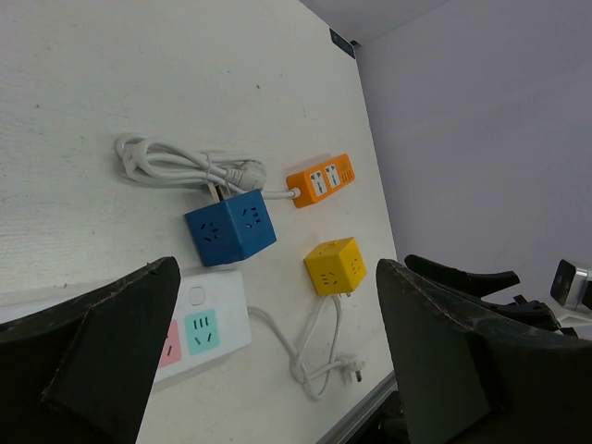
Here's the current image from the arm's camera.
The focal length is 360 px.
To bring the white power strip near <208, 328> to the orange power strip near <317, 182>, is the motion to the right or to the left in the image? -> right
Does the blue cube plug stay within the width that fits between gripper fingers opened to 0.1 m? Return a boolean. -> True
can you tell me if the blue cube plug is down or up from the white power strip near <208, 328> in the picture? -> up
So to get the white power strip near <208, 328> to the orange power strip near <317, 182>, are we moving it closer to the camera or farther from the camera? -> farther
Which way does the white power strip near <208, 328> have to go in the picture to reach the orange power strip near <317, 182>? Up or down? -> up
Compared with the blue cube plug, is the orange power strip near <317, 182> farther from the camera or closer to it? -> farther
